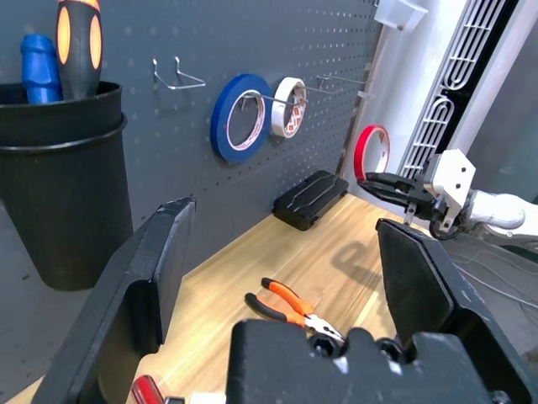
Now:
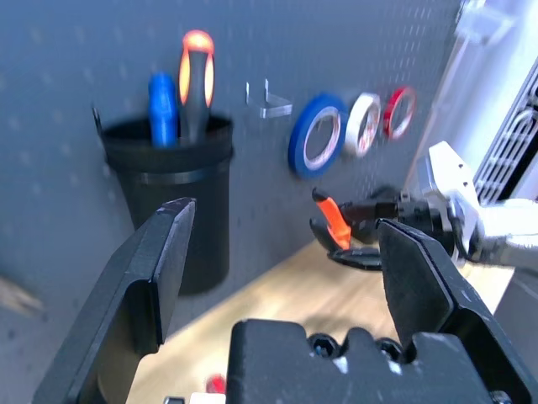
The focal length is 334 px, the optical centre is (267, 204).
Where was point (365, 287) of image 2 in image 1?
[300, 270]
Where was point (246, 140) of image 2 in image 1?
[160, 120]
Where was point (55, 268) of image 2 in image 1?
out of view
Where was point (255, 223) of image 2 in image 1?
hidden
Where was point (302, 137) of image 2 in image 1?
[223, 119]
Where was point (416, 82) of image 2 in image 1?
[341, 67]
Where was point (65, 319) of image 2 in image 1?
out of view
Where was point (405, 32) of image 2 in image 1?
[325, 16]
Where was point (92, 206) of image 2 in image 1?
out of view
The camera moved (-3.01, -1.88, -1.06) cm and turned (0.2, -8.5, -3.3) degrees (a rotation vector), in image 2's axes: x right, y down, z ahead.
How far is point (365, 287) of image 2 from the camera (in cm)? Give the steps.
Same point in image 1: (300, 270)
Lens distortion: small
With the camera's turn undone = (300, 270) rotated by (-0.2, 8.5, 3.3) degrees = (347, 276)
Parallax in x = 347 − 365 = -18 px
Pixels from centre = 347 − 267 = 80 px
Depth = (focal length × move right − pixels from centre × move ahead) / parallax = (334 × (-3.01) − 80 × (-1.06)) / (-18) = (-1005.34 − (-84.8)) / (-18) = -920.54 / (-18) = 51.1 cm
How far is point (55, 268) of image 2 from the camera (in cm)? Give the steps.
Same point in image 1: out of view, so can't triangulate
Estimated depth ≈ 25.8 cm
